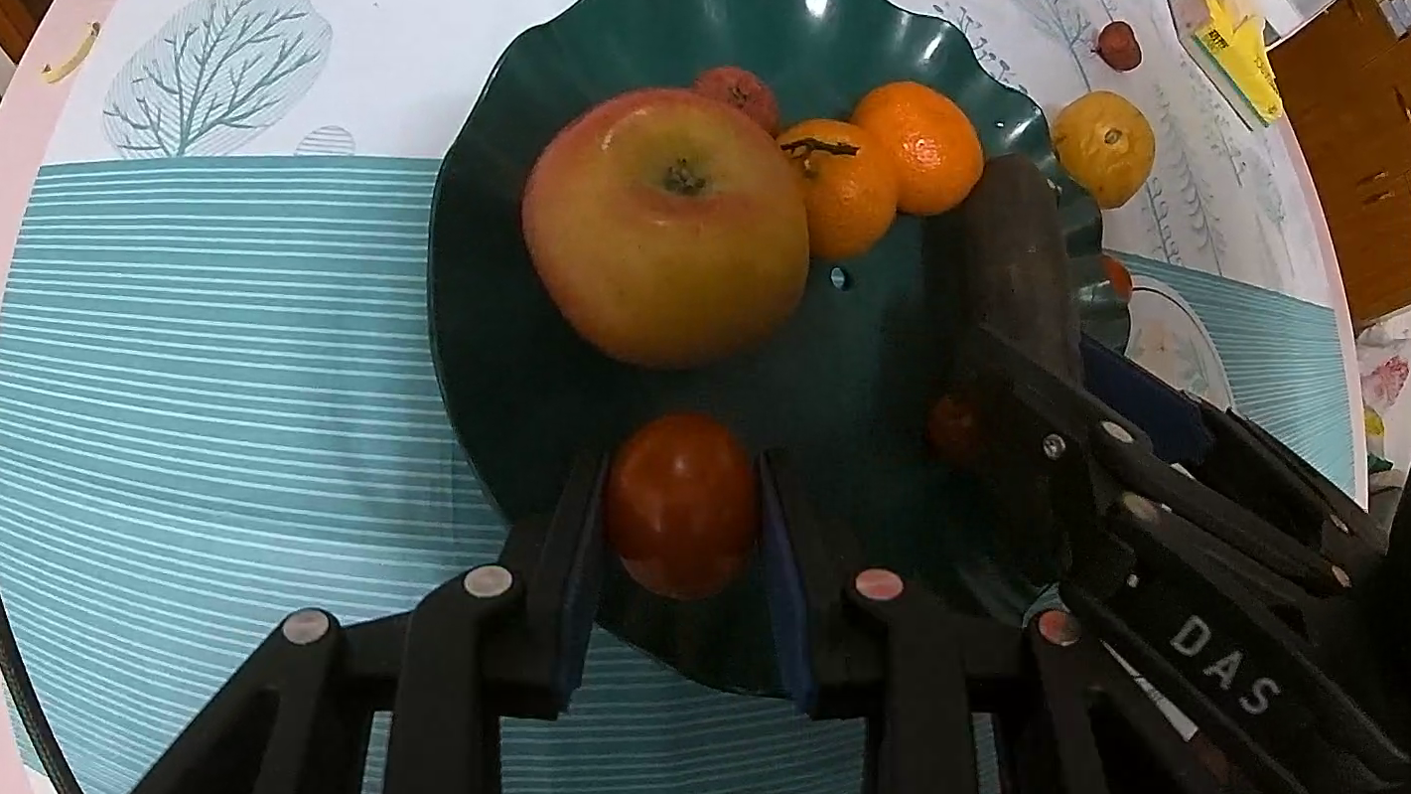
### How much is the width of the apple located at (668, 228)?
[A] 141mm
[B] 63mm
[C] 42mm
[D] 94mm
B

### Give me the depth of the red tomato located at (682, 503).
[A] 178mm
[B] 311mm
[C] 102mm
C

### Any idea how far the dark green wavy plate located at (678, 40) is from the red tomato located at (682, 503)?
[A] 87mm
[B] 429mm
[C] 148mm
[D] 252mm
C

